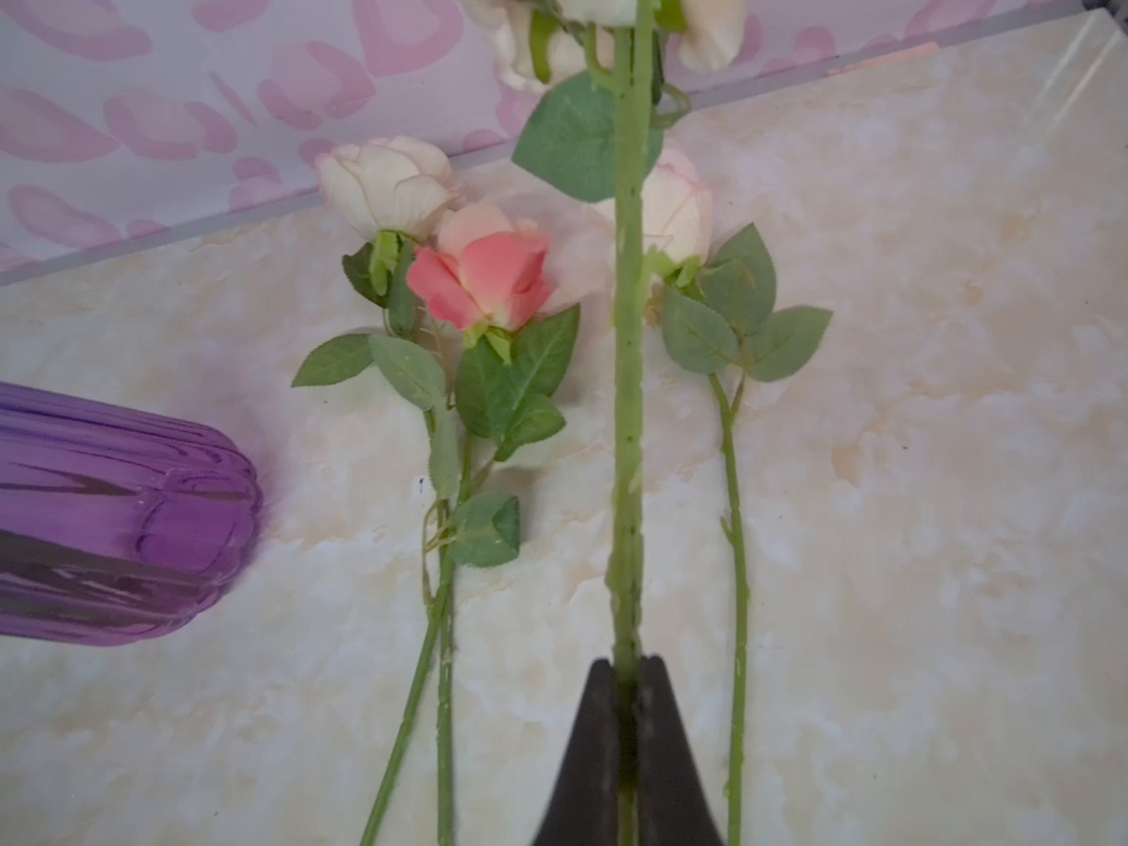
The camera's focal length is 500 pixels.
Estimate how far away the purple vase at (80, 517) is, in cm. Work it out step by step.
Actual size: about 9.9 cm
Endpoints: (64, 642), (95, 402)
Apparent size = sqrt((95 - 64)^2 + (642 - 402)^2) = 242 px
Depth = focal length * actual size / apparent size = 500 * 9.9 / 242 = 20.5 cm
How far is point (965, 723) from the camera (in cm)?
20.1
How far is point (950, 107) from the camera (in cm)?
31.1
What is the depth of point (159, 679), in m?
0.255
